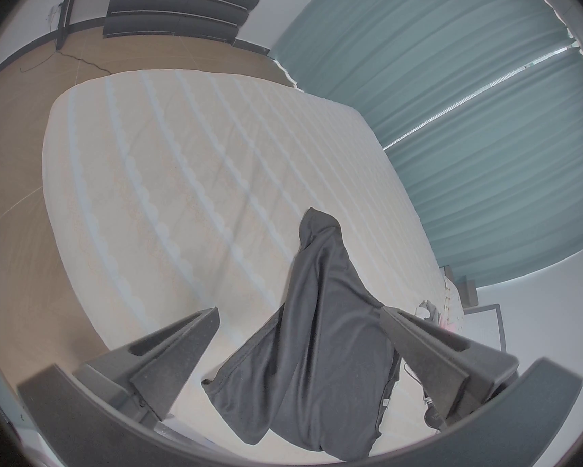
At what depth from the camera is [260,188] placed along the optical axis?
315 mm

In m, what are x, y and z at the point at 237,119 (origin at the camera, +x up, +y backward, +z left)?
(0.247, -0.331, 0.120)

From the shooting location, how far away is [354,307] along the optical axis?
36.7cm

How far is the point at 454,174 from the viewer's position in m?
1.014

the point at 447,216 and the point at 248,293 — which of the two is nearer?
the point at 248,293

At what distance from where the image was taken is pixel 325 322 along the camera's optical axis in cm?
30.8

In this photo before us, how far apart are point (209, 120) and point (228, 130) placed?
4.2cm

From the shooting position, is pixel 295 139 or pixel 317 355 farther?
pixel 295 139

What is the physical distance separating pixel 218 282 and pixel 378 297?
0.421 m

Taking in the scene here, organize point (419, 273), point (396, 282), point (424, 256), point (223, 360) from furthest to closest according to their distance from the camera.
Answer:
point (424, 256) > point (419, 273) > point (396, 282) > point (223, 360)

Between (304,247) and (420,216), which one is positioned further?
(420,216)

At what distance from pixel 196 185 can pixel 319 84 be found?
1770mm

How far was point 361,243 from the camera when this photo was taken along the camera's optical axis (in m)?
0.468

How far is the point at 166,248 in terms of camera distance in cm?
19.8

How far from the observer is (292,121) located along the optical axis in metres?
0.457

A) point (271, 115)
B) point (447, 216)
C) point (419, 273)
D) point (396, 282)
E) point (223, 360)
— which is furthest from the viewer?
point (447, 216)

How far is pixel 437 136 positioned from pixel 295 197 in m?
1.424

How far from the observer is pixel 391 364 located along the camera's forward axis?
15.67 inches

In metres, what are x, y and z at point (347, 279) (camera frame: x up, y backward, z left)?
(-0.102, -0.372, -0.124)

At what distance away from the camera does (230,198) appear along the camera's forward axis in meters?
0.274

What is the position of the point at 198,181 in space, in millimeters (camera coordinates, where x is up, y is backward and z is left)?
(79, -247, 145)

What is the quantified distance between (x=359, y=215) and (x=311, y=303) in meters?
0.326

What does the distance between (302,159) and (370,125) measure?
1.282 metres
